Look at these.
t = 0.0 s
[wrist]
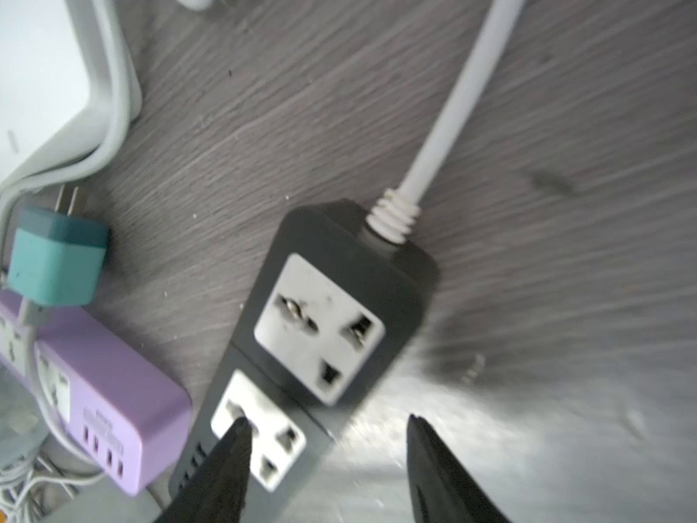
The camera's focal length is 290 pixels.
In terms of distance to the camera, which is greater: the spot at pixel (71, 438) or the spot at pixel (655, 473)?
The spot at pixel (71, 438)
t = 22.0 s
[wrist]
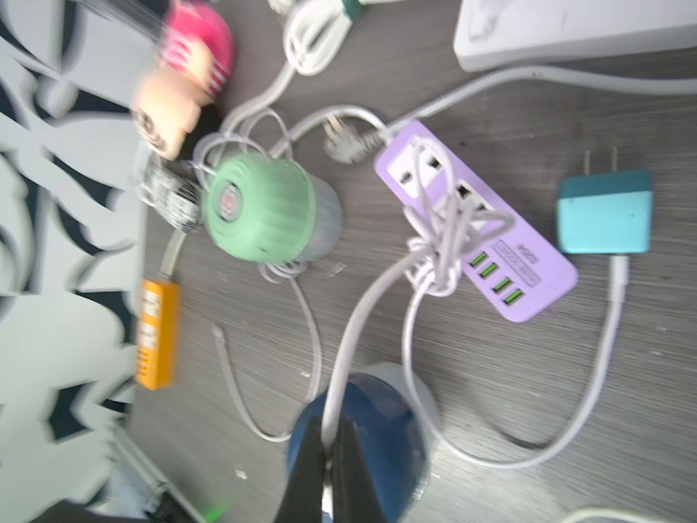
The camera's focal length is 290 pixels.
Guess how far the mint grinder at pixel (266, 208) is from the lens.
216 millimetres
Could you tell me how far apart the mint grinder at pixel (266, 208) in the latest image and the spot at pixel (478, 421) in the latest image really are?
228 millimetres
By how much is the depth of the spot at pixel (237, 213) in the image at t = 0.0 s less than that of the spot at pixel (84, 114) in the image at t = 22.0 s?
358 millimetres
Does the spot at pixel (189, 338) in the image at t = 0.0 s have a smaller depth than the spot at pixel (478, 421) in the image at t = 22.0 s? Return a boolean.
True
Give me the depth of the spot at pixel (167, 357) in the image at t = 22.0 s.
465 millimetres
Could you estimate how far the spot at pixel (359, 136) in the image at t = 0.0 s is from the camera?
103 millimetres
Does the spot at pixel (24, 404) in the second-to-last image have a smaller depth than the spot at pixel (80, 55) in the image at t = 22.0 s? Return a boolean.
True
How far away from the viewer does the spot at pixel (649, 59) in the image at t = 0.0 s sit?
75 millimetres
